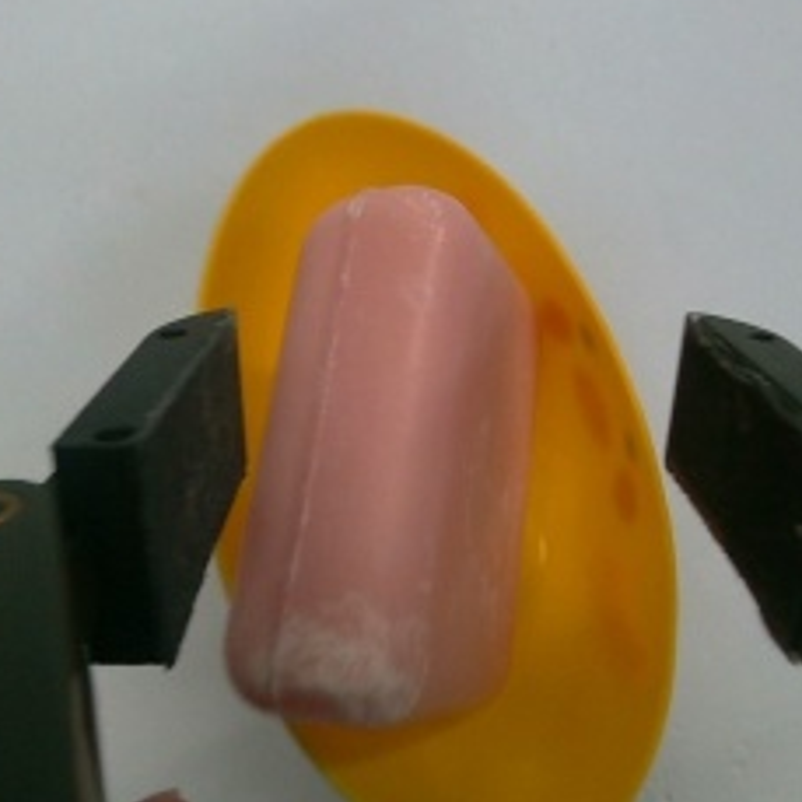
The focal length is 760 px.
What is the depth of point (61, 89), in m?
0.202
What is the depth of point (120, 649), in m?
0.078
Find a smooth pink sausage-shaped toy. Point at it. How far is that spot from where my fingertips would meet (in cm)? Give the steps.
Where the fingertips would meet: pixel (443, 352), depth ≈ 10.8 cm
Smooth pink sausage-shaped toy: pixel (369, 621), depth ≈ 9.6 cm
Forward = object depth - fingertip depth = 9.6 - 10.8 = -1.2 cm
Right of the fingertips ≈ -1.0 cm
Down from the fingertips ≈ 3.4 cm
Total distance = sqrt(forward^2 + right^2 + down^2) = sqrt((-1.2)^2 + (-1.0)^2 + 3.4^2) = 3.7 cm
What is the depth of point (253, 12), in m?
0.209
